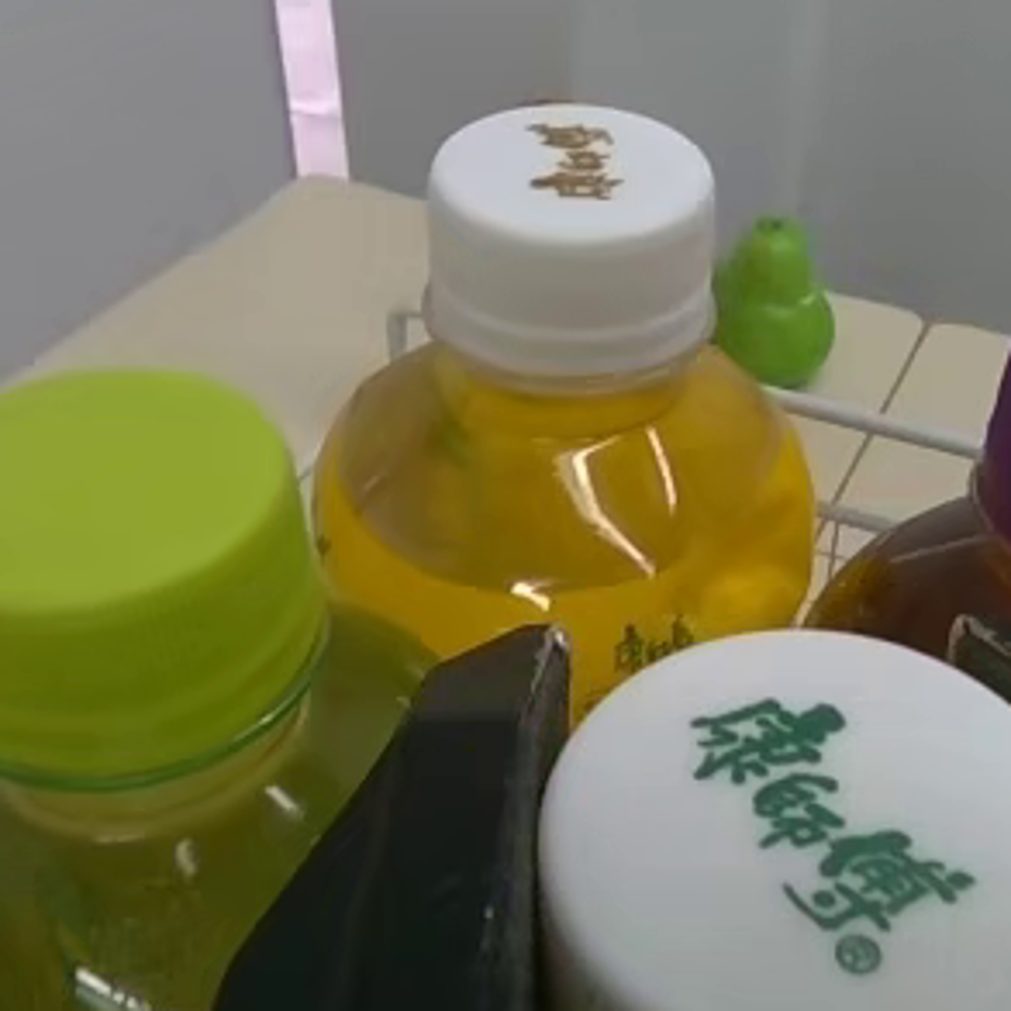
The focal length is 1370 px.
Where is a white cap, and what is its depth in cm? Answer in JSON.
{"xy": [567, 236], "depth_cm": 13.8}
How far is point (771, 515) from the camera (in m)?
0.17
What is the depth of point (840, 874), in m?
0.07
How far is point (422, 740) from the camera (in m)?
0.08
